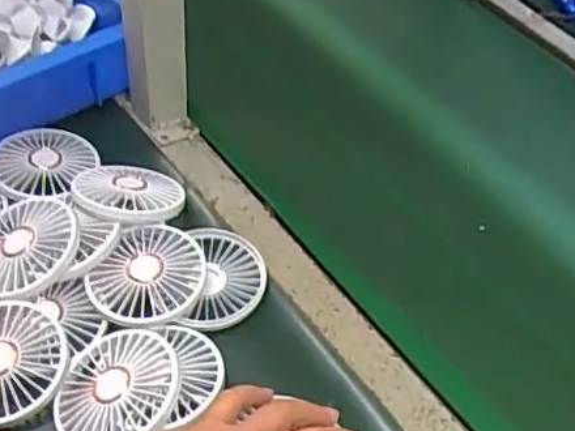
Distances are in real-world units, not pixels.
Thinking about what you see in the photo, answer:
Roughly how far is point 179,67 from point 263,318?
266 millimetres

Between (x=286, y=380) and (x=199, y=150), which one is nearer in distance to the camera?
(x=286, y=380)

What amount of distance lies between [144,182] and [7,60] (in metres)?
0.16

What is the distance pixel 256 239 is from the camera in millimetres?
590

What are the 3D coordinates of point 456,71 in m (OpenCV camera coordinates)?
(0.247, -0.210, 1.072)

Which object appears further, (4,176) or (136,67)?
(136,67)

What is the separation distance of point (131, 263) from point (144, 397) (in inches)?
4.43

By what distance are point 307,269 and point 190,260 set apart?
96 millimetres

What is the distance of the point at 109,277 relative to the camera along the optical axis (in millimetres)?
537

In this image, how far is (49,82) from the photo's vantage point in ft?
2.04

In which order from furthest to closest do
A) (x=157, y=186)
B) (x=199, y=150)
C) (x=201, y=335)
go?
1. (x=199, y=150)
2. (x=157, y=186)
3. (x=201, y=335)

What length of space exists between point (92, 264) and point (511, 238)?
37.1 centimetres

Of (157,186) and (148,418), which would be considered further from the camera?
(157,186)

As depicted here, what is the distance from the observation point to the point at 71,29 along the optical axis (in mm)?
674

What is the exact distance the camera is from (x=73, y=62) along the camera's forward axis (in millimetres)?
624

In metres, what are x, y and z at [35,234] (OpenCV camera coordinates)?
(-0.188, 0.014, 0.541)

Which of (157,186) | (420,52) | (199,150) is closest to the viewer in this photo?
(157,186)

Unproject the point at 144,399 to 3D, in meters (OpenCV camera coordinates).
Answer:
(-0.093, 0.119, 0.466)

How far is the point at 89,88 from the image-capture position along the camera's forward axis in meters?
0.65

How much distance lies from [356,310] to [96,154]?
0.26m

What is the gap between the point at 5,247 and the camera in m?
0.53

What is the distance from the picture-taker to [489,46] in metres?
0.96

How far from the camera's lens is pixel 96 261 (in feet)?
1.77
